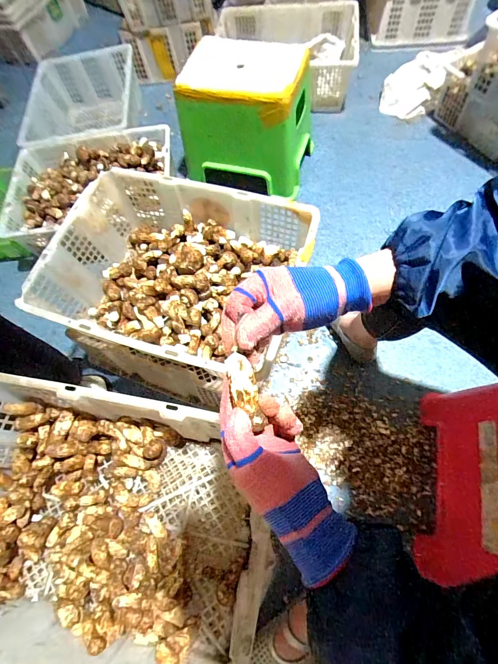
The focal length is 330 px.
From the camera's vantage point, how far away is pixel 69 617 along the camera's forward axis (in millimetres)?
489

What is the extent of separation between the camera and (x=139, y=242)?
77.8 cm

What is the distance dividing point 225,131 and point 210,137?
0.221 ft

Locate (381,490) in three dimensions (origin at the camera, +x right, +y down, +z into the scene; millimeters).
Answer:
(284, 340, 708)

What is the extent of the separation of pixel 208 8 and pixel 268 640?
7.606 feet

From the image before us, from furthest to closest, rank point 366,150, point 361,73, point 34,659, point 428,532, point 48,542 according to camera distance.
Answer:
point 361,73, point 366,150, point 428,532, point 48,542, point 34,659

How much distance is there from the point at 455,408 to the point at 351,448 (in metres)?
0.228

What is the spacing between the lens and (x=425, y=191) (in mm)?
975

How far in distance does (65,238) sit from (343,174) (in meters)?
0.850

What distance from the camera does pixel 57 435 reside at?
57.1cm

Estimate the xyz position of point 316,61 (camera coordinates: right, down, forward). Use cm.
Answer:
(28.2, -112.2, 136.9)

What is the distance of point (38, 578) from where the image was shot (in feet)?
1.773

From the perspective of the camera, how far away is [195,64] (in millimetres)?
988

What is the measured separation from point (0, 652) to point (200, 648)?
0.854ft

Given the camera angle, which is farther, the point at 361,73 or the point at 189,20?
the point at 189,20

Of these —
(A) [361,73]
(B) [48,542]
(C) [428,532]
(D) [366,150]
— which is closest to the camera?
(B) [48,542]

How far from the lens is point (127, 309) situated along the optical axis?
2.371 ft

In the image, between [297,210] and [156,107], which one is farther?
[156,107]

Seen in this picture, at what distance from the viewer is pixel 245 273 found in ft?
2.311

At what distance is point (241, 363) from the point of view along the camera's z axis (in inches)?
11.51

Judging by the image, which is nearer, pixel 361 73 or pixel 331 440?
pixel 331 440

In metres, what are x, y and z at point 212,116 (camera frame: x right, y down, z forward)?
(-0.105, -0.621, 0.952)

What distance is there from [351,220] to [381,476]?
706 millimetres
